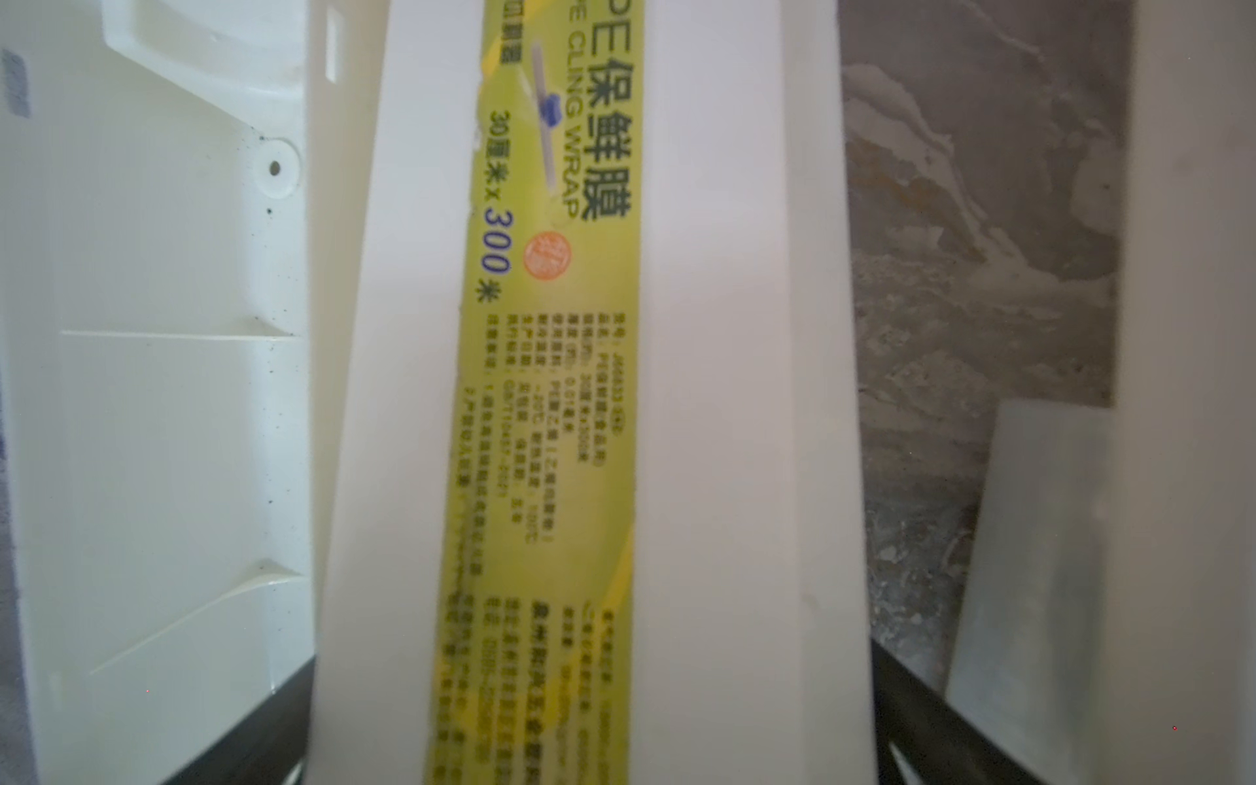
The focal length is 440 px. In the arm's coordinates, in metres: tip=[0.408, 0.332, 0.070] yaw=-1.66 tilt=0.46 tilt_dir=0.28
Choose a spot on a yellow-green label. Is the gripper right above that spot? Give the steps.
Yellow-green label: pixel (534, 636)
Going straight down, the gripper lands at: (606, 637)
Offset right in the picture ~ -0.006 m
Offset up in the picture ~ 0.018 m
Picture right, in the arm's axes = (cos(yaw), sin(yaw)) = (cos(-1.66), sin(-1.66)) = (-0.089, -0.996)
Picture up, in the arm's axes = (-sin(yaw), cos(yaw)) = (0.996, -0.089)
Move = offset right * picture right + offset up * picture up = -0.006 * (-0.089, -0.996) + 0.018 * (0.996, -0.089) = (0.018, 0.004) m
New position = tip + move = (0.408, 0.332) + (0.018, 0.004) = (0.426, 0.336) m
Distance to move = sqrt(0.018**2 + 0.004**2) = 0.018 m
Lined up (within 0.02 m)? 0.018 < 0.02, so yes
